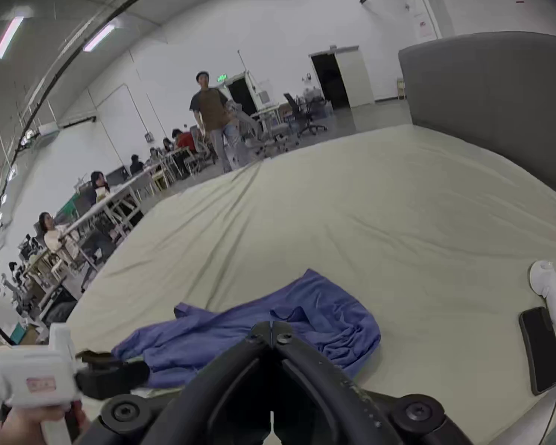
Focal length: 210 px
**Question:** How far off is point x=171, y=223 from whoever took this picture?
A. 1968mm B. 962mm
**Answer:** B

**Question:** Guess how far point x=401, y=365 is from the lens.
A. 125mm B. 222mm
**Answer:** B

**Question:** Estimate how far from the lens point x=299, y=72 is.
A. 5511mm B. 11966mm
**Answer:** A

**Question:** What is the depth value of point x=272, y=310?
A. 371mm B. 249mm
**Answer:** A

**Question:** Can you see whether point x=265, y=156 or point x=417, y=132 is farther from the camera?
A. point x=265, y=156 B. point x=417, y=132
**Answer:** A

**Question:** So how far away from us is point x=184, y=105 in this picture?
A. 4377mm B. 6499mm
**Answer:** B

